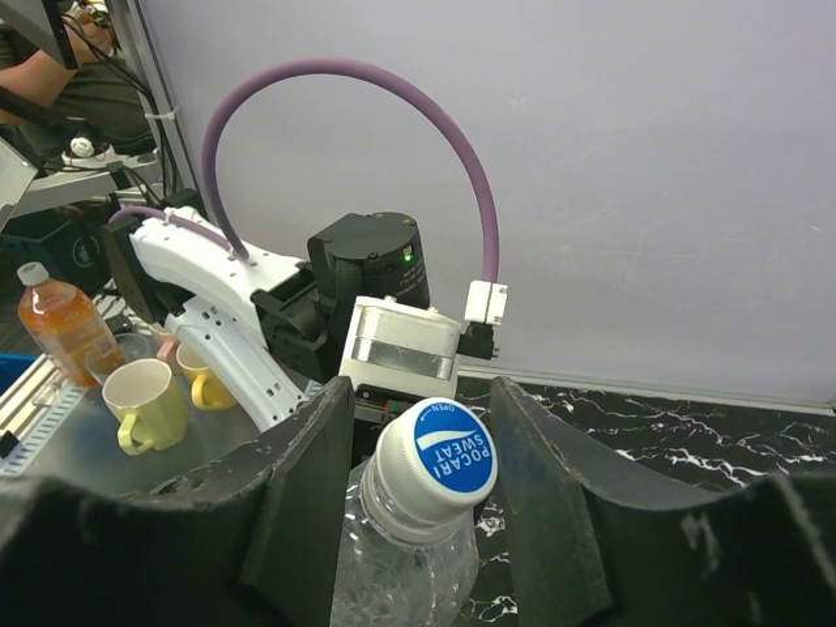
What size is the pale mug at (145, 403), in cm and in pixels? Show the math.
Real span ≈ 12.7 cm
Opposite edges: (131, 362), (161, 450)
Span in the image = √((161 - 131)² + (450 - 362)²) = 93 px
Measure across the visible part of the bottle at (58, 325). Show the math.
Real span ≈ 9.1 cm
Opposite edges: (38, 344), (88, 299)
Span in the image = √((88 - 38)² + (344 - 299)²) = 67 px
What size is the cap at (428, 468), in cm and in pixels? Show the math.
Real span ≈ 3.1 cm
Opposite edges: (394, 503), (478, 419)
Span in the image = √((478 - 394)² + (503 - 419)²) = 119 px
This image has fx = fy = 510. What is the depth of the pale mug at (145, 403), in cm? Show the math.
Depth = focal length · real span / span in the image = 510 · 12.7 / 93 = 69.6 cm
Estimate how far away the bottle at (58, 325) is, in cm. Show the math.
Depth = focal length · real span / span in the image = 510 · 9.1 / 67 = 69.3 cm
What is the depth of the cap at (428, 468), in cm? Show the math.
Depth = focal length · real span / span in the image = 510 · 3.1 / 119 = 13.3 cm
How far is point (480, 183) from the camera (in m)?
0.222
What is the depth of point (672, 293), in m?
0.732
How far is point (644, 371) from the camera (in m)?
0.837
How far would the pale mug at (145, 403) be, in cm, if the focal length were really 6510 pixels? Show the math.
Depth = focal length · real span / span in the image = 6510 · 12.7 / 93 = 889.0 cm
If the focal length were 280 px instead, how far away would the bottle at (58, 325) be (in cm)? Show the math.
Depth = focal length · real span / span in the image = 280 · 9.1 / 67 = 38.0 cm
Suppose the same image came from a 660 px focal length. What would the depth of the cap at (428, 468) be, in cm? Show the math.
Depth = focal length · real span / span in the image = 660 · 3.1 / 119 = 17.2 cm
